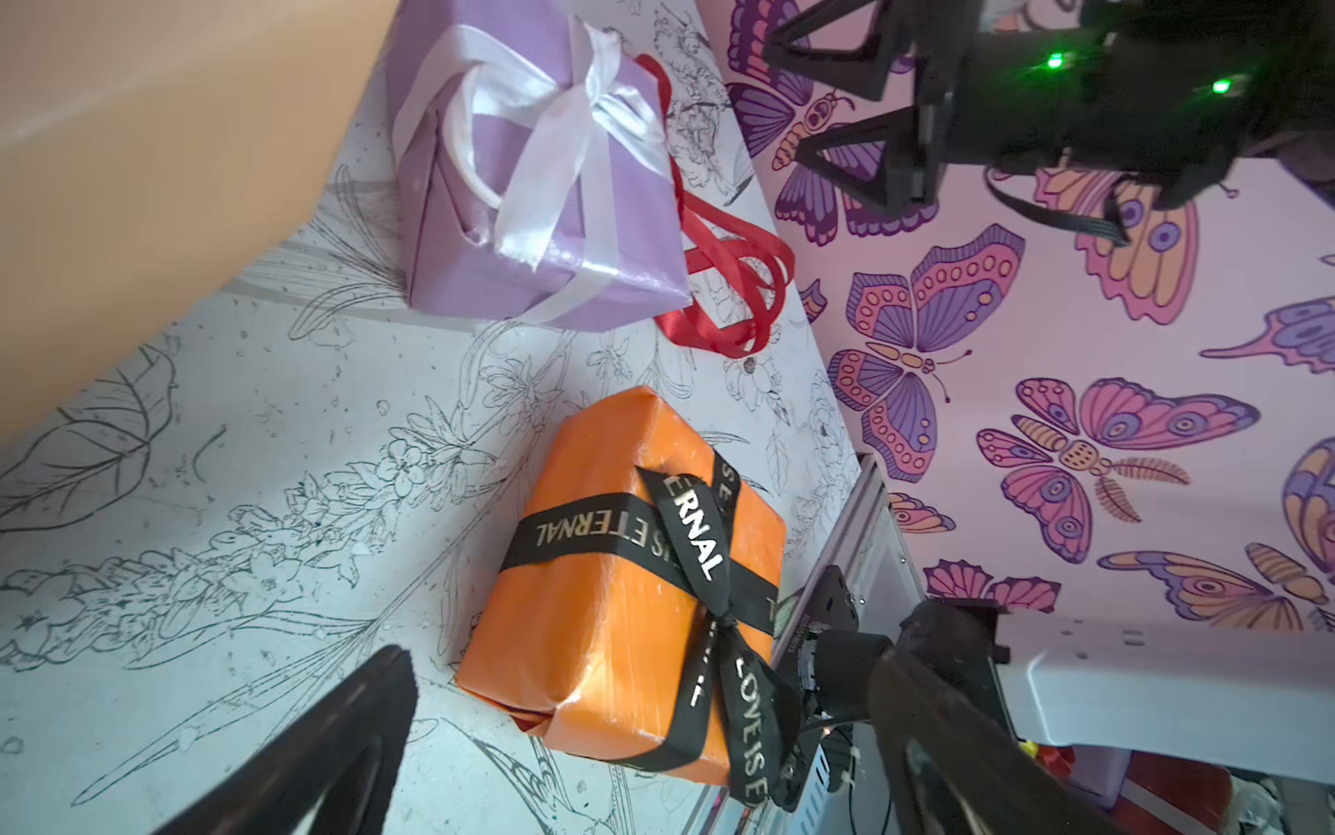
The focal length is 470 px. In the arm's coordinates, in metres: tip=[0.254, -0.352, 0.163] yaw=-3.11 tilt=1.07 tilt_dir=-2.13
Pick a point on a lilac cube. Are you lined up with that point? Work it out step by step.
Lilac cube: at (448, 254)
Spot straight below the gripper: (389, 632)
Error right in the image ≈ -0.020 m (measured in the arm's xy plane; from this camera angle, the point appears right of the landing spot)
Error up in the image ≈ 0.134 m
Image right, in the arm's axes = (cos(yaw), sin(yaw)) = (cos(-3.11), sin(-3.11)) = (-1.000, -0.032)
Image up, in the arm's axes = (-sin(yaw), cos(yaw)) = (0.032, -1.000)
Move = error right × image right + error up × image up = -0.020 × (-1.000, -0.032) + 0.134 × (0.032, -1.000) = (0.024, -0.133) m
Target = tip + move = (0.254, -0.352) + (0.024, -0.133) = (0.278, -0.485) m
Distance to move = √(0.024² + (-0.133)²) = 0.135 m
Lined up (within 0.02 m)? 0.135 ≥ 0.02, so no
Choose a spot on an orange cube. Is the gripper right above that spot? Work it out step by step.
Orange cube: at (600, 580)
Spot straight below the gripper: (389, 632)
Error right in the image ≈ 0.047 m
Error up in the image ≈ 0.019 m
Image right, in the arm's axes = (cos(yaw), sin(yaw)) = (cos(-3.11), sin(-3.11)) = (-1.000, -0.032)
Image up, in the arm's axes = (-sin(yaw), cos(yaw)) = (0.032, -1.000)
Move = error right × image right + error up × image up = 0.047 × (-1.000, -0.032) + 0.019 × (0.032, -1.000) = (-0.046, -0.021) m
Target = tip + move = (0.254, -0.352) + (-0.046, -0.021) = (0.208, -0.373) m
Distance to move = √((-0.046)² + (-0.021)²) = 0.051 m
Lined up (within 0.02 m)? 0.051 ≥ 0.02, so no
